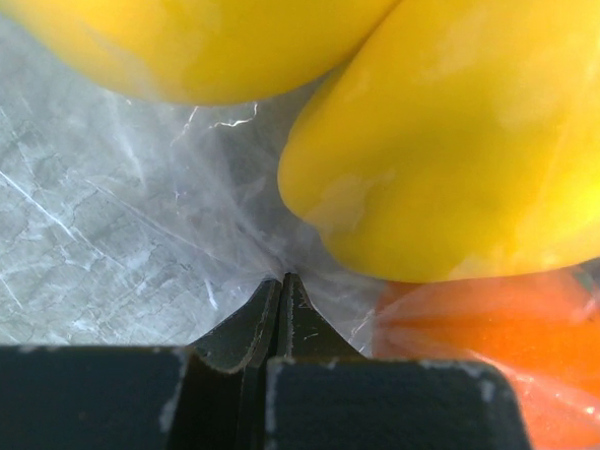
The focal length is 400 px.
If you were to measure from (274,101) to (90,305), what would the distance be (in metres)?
0.109

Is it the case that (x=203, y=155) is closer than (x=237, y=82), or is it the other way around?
(x=237, y=82)

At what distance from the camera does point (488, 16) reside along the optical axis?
3.00 inches

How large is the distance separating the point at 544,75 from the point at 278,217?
93 millimetres

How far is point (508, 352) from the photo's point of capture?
0.107 metres

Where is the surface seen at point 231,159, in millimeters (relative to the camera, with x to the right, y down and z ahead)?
(-23, -22, 137)

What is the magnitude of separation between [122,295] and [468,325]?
127 mm

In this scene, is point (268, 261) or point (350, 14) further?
point (268, 261)

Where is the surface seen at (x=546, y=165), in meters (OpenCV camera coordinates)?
(0.054, -0.013, 0.086)

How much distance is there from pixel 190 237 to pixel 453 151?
9.8cm

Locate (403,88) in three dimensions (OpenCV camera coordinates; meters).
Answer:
(0.023, -0.030, 0.087)

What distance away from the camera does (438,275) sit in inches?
4.23

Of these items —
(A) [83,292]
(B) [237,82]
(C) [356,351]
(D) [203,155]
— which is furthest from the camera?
(A) [83,292]

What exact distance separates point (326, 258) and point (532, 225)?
0.078 meters

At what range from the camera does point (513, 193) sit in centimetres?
8.9

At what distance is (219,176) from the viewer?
139 mm

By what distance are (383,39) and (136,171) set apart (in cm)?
9.1

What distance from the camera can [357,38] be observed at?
9.6 centimetres

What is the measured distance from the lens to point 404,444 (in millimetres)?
29

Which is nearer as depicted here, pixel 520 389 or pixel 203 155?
pixel 520 389

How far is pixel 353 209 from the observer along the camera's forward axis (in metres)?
0.111

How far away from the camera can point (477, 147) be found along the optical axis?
0.284ft

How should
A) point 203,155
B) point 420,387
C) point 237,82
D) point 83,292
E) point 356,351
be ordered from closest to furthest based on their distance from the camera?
point 420,387
point 356,351
point 237,82
point 203,155
point 83,292
